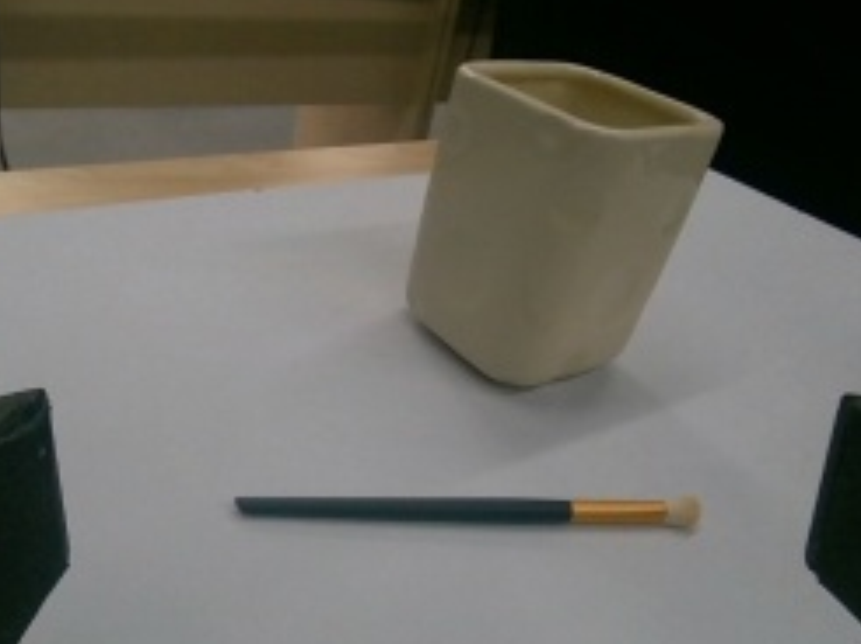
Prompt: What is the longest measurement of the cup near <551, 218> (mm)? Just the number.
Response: 135

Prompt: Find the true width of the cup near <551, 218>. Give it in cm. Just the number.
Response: 9.6

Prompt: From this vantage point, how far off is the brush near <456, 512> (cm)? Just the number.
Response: 24.7

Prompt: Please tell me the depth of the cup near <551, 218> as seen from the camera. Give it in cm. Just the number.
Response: 26.4

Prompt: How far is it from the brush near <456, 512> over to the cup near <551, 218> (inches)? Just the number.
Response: 4.2

